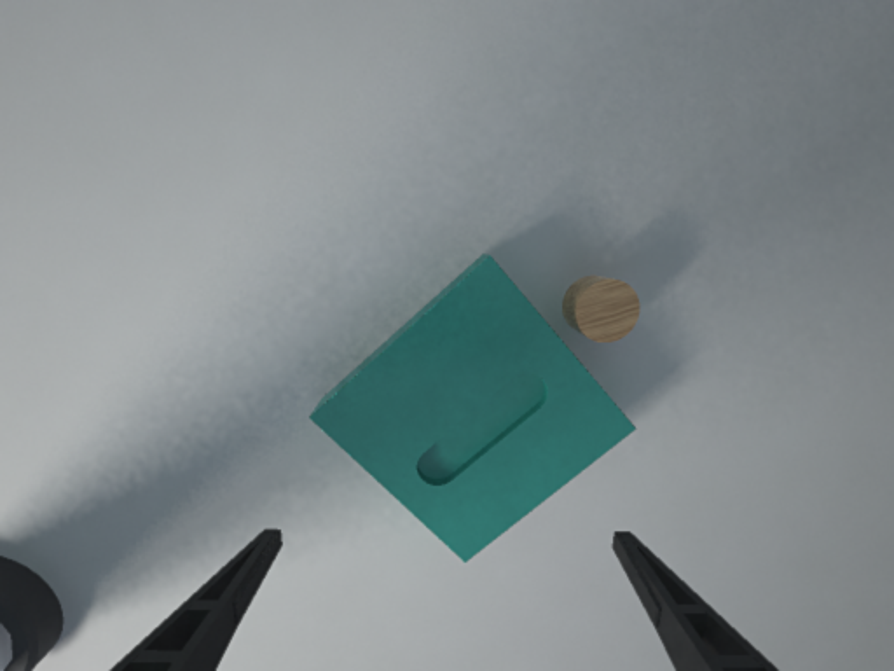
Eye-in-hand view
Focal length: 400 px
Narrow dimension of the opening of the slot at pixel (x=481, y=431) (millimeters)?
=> About 23 millimeters.
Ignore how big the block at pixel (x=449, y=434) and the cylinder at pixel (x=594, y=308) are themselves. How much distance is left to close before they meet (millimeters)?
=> About 11 millimeters.
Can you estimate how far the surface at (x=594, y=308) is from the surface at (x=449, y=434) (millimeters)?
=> About 102 millimeters.
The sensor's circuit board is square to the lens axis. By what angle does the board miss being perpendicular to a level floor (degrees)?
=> About 77 deg.
